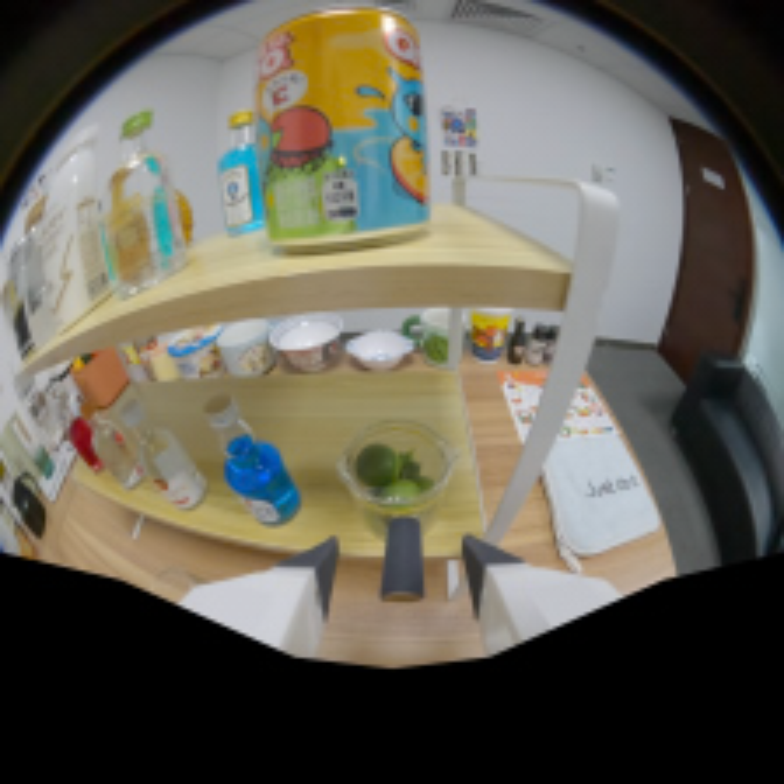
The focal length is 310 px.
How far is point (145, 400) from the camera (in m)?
0.317
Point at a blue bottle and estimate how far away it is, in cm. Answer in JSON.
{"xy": [253, 470], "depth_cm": 16.1}
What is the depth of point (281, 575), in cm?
8.3
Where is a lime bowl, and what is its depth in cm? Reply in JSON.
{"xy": [390, 470], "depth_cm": 16.9}
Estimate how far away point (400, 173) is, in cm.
6.5
